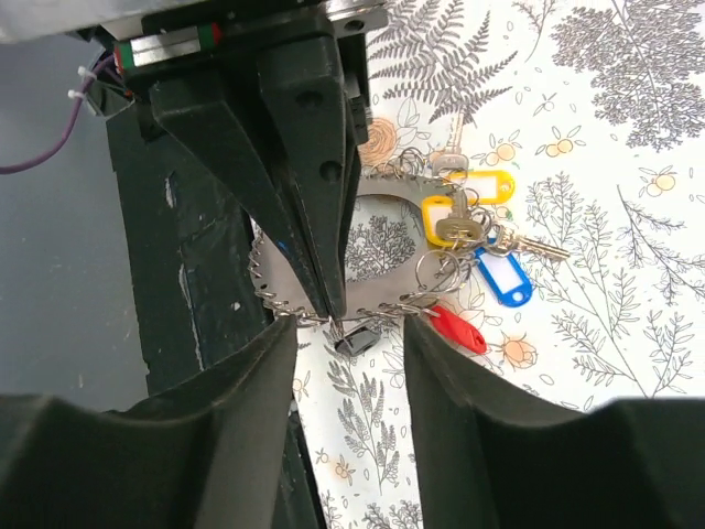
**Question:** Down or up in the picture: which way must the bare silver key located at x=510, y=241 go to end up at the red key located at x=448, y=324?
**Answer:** down

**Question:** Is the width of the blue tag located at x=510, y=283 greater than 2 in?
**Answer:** no

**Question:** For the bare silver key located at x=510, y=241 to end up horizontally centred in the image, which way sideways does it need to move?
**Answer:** left

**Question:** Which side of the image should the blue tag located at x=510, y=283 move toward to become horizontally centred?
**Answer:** left

